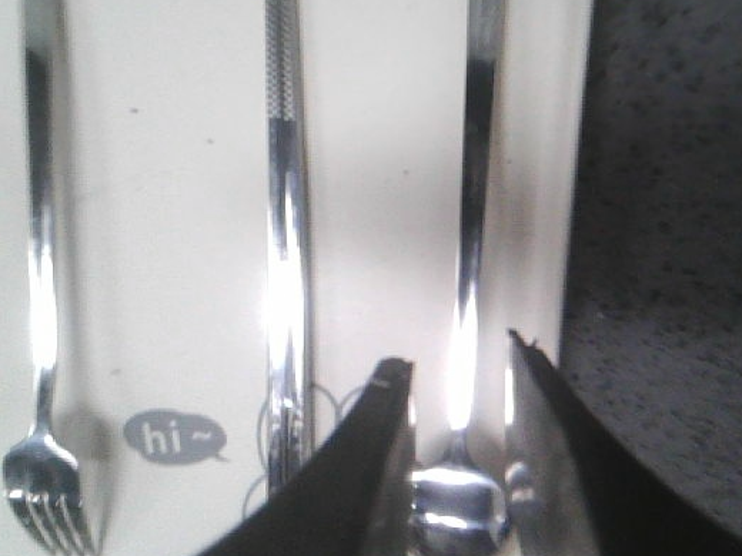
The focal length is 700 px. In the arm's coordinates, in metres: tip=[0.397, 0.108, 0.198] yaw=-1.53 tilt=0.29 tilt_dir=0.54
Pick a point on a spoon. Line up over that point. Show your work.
Spoon: pixel (460, 518)
Going straight down, the gripper lands at: (508, 297)
Offset right in the picture ≈ -0.016 m
Offset up in the picture ≈ -0.067 m
Picture right, in the arm's axes = (cos(yaw), sin(yaw)) = (cos(-1.53), sin(-1.53)) = (0.041, -0.999)
Picture up, in the arm's axes = (-sin(yaw), cos(yaw)) = (0.999, 0.041)
Move = offset right × picture right + offset up × picture up = -0.016 × (0.041, -0.999) + (-0.067) × (0.999, 0.041) = (-0.068, 0.013) m
New position = tip + move = (0.397, 0.108) + (-0.068, 0.013) = (0.329, 0.121) m
Distance to move = √((-0.068)² + 0.013²) = 0.069 m
Lined up before the move (within 0.02 m)? 0.069 ≥ 0.02, so no
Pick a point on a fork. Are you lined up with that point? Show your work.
Fork: pixel (37, 468)
Going straight down, the gripper lands at: (508, 297)
Offset right in the picture ≈ -0.135 m
Offset up in the picture ≈ -0.047 m
Picture right, in the arm's axes = (cos(yaw), sin(yaw)) = (cos(-1.53), sin(-1.53)) = (0.041, -0.999)
Picture up, in the arm's axes = (-sin(yaw), cos(yaw)) = (0.999, 0.041)
Move = offset right × picture right + offset up × picture up = -0.135 × (0.041, -0.999) + (-0.047) × (0.999, 0.041) = (-0.052, 0.133) m
New position = tip + move = (0.397, 0.108) + (-0.052, 0.133) = (0.345, 0.241) m
Distance to move = √((-0.052)² + 0.133²) = 0.143 m
Lined up (within 0.02 m)? 0.143 ≥ 0.02, so no
